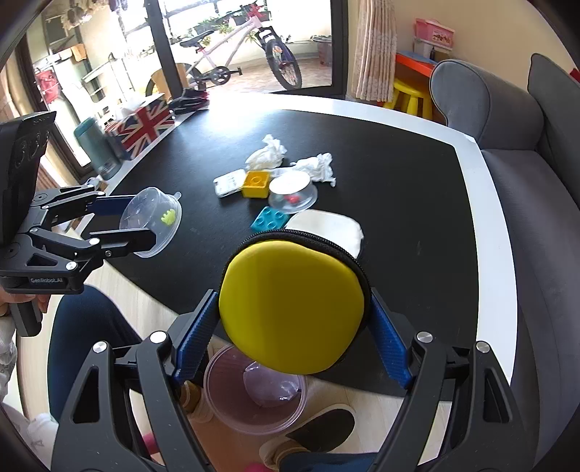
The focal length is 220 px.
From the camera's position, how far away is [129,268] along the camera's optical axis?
0.25 metres

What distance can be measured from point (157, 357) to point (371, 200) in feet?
0.91

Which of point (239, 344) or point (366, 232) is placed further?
point (366, 232)

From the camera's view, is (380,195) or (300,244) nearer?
(300,244)

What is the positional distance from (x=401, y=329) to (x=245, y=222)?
226mm

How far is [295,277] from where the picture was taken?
9.5 cm

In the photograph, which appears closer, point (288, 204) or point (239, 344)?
point (239, 344)

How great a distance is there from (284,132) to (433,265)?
0.33 meters

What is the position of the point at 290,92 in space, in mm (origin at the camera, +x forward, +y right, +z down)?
(1307, 10, -984)

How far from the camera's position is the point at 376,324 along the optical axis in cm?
9.4

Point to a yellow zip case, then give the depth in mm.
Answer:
[292, 309], 96 mm

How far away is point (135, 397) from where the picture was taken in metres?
0.45

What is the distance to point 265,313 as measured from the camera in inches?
3.86

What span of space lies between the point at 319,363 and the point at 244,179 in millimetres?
243

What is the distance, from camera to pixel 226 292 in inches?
4.05

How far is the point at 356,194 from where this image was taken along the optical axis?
282 millimetres

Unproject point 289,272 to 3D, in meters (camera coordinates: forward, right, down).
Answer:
(0.096, 0.000, 0.016)

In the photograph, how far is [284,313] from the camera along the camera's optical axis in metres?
0.10
